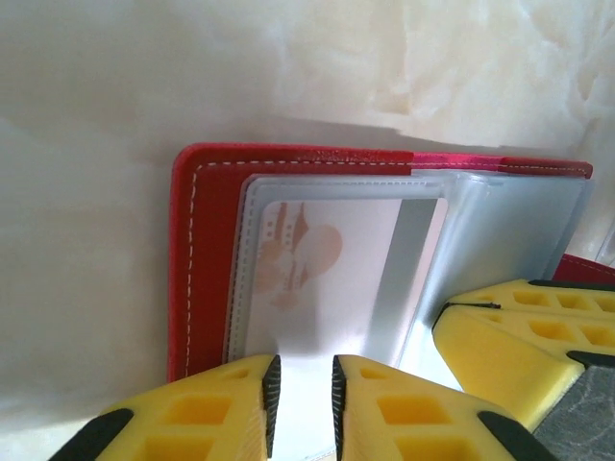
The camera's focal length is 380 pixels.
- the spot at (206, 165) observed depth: 69 mm.
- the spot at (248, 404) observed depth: 66 mm.
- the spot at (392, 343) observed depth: 122 mm.
